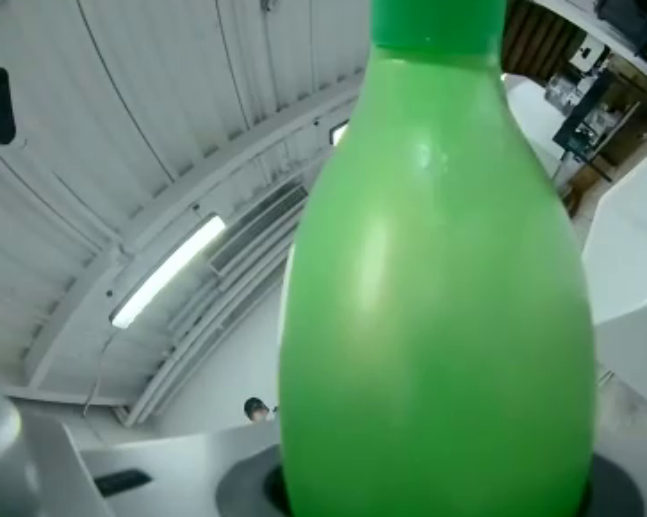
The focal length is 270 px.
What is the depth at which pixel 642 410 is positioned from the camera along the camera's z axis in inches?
16.55

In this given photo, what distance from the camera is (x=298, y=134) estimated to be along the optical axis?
2.795m

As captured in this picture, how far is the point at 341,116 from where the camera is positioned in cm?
300.8

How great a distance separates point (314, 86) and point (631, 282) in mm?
2872

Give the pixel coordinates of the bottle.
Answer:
(441, 296)

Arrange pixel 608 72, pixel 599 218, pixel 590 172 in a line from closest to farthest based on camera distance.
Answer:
pixel 599 218 → pixel 608 72 → pixel 590 172

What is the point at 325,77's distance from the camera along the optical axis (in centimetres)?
247.9

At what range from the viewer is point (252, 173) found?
8.978 feet

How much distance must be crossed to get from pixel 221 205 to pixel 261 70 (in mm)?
1259

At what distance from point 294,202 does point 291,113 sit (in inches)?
39.42

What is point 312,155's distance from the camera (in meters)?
3.093

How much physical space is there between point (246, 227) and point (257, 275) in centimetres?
58.2

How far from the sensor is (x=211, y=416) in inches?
114.44

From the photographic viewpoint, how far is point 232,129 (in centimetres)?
225.8

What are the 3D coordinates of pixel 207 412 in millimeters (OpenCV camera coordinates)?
(-1420, 1693, 2932)

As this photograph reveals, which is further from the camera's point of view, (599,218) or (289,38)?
(289,38)

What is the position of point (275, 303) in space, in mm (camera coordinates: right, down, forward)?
(-597, 547, 3412)
